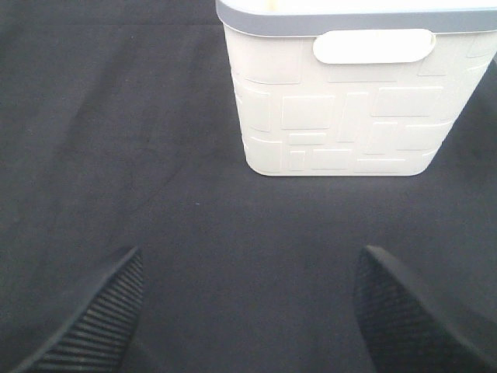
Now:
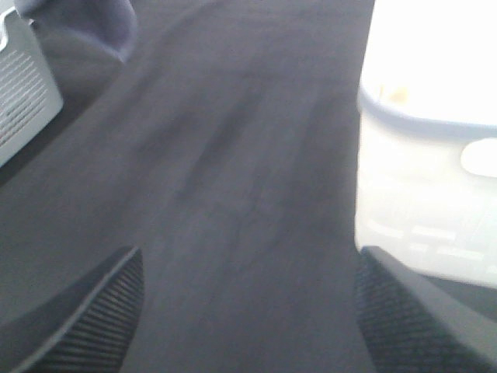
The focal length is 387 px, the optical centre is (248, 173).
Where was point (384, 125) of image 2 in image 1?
[244, 31]
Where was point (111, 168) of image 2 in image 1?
out of view
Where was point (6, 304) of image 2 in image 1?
out of view
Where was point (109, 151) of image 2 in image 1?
out of view
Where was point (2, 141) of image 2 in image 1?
out of view
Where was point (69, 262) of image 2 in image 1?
out of view
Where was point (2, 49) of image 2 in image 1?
out of view
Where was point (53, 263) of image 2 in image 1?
out of view
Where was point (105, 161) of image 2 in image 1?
out of view
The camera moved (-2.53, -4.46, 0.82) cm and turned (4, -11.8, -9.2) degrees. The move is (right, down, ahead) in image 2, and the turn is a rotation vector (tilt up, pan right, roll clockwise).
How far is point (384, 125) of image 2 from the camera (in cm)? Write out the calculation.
Match in image 1: (244, 31)
Lens distortion: small
Corrected for the turn = (244, 31) rotated by (-4, 11.8, 9.2) degrees = (344, 65)
Shift in y = 65 − 125 = -60 px
Pixels from centre = 65 − 173 = -108 px
Depth = (focal length × move down − pixels from centre × move ahead) ÷ shift = (387 × (-4.46) − (-108) × 0.82) ÷ (-60) = (-1726.02 − (-88.56)) ÷ (-60) = -1637.46 ÷ (-60) = 27.3 cm
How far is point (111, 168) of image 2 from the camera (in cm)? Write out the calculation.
Match in image 1: out of view, so can't triangulate
Depth by eye ≈ 47.5 cm
